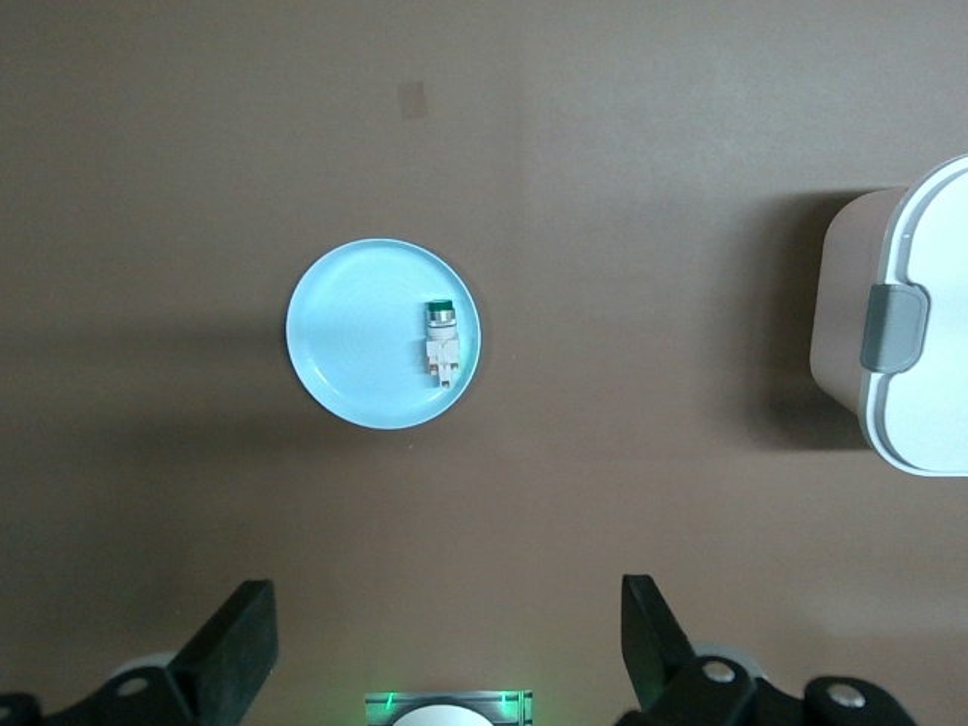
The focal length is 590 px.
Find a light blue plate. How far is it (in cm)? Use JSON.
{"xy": [357, 306], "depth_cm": 56.3}
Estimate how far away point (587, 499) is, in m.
0.62
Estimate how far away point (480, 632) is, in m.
0.66
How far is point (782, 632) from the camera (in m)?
0.66
